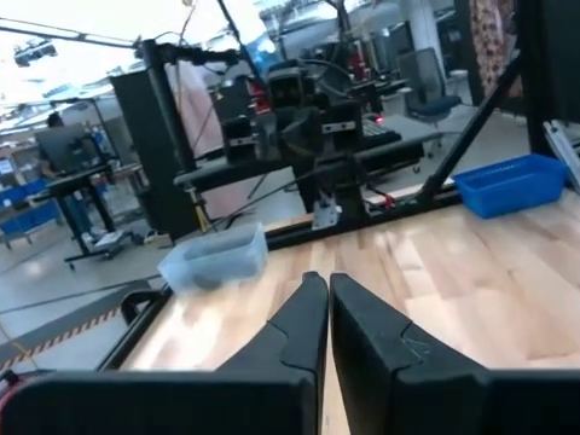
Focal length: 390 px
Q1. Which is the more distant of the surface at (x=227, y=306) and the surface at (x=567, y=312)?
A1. The surface at (x=227, y=306).

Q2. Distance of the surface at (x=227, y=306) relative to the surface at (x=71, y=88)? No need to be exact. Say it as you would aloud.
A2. Four hundred seventy-three centimetres.

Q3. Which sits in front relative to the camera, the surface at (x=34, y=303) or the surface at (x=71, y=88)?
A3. The surface at (x=34, y=303).

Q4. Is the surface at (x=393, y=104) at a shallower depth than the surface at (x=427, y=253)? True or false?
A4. False.

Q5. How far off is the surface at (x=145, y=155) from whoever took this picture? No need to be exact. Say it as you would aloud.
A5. Three hundred thirty-nine centimetres.

